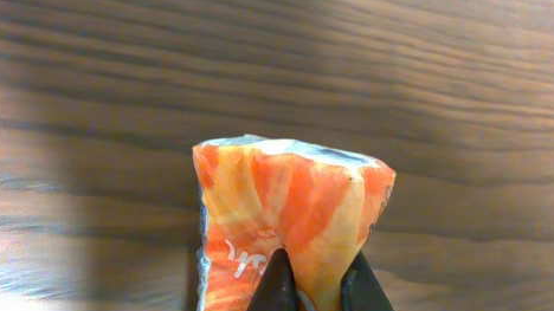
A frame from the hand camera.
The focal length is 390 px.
measured depth of the point at (143, 44):
13.3 cm
the point at (34, 66) camera distance:
12.2 cm
3D dist the point at (289, 202) to the point at (323, 64):
8.6 cm
the point at (474, 190) to the point at (110, 254) straight line:
15.6 cm
closer one (the point at (110, 254), the point at (474, 190)):
the point at (110, 254)
far object the point at (323, 64) vs the point at (289, 202):
the point at (323, 64)
